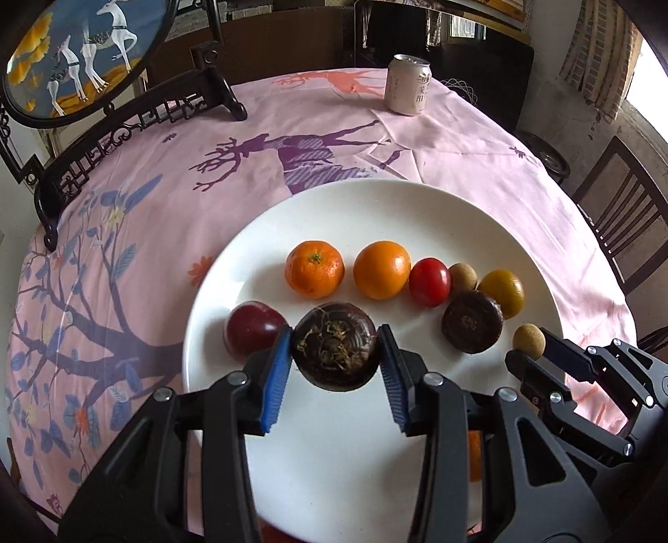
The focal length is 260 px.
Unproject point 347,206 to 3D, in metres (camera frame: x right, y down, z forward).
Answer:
(0.011, -0.045, 0.195)

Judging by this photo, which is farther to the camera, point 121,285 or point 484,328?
point 121,285

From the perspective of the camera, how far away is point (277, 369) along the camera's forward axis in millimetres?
88

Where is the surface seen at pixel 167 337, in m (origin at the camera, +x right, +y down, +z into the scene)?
(-0.126, 0.055, 0.159)

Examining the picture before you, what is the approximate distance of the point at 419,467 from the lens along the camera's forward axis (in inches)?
4.54

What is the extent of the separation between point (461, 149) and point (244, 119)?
308mm

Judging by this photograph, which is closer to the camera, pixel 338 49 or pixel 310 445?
pixel 310 445

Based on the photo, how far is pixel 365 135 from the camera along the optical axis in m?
0.29

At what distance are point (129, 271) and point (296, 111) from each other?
308mm

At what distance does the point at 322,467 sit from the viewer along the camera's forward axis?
0.386 feet

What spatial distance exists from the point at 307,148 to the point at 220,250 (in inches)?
6.03

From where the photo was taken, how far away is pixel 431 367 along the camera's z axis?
150mm

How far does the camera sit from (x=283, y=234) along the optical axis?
7.08 inches

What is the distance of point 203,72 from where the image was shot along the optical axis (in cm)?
28.0

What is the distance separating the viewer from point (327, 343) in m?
0.10

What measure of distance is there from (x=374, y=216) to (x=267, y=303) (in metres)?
0.10

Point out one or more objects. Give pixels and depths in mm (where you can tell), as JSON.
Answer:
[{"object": "white plate", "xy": [400, 200], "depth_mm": 196}, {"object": "longan", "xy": [462, 276], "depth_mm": 160}, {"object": "red tomato", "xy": [430, 282], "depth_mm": 156}, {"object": "dark red plum", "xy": [250, 329], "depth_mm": 128}, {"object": "dark brown water chestnut", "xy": [335, 345]}, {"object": "mandarin", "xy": [314, 269], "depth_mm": 154}]

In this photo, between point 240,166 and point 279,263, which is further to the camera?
point 240,166
